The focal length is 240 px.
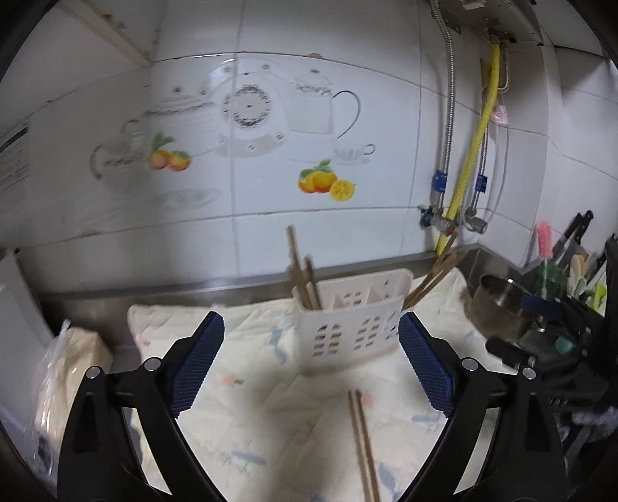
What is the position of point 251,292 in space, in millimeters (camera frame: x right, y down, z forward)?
(-98, 71, 379)

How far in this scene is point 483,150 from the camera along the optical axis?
40.3cm

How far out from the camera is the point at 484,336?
395 mm

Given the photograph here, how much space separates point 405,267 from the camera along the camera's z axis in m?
0.48

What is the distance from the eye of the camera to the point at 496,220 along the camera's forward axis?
520 millimetres

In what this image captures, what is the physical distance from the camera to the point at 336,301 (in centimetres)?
35.8

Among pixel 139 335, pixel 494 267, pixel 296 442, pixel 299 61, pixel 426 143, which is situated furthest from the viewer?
pixel 494 267

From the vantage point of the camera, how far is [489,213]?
1.777 feet

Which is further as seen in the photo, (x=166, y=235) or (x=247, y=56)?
(x=166, y=235)

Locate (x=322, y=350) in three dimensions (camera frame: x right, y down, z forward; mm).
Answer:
(16, 145, 322)

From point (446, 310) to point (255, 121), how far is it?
1.823 ft

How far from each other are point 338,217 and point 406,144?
0.627 ft

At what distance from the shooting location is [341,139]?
0.35 meters

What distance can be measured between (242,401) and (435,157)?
0.56 m

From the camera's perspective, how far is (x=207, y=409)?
263 mm

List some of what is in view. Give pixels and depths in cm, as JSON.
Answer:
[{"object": "quilted cloth", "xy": [267, 421], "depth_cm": 26.4}, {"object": "white slotted utensil holder", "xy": [350, 326], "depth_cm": 30.9}]

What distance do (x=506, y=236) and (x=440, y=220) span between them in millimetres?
293

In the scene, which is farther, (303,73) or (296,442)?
(303,73)
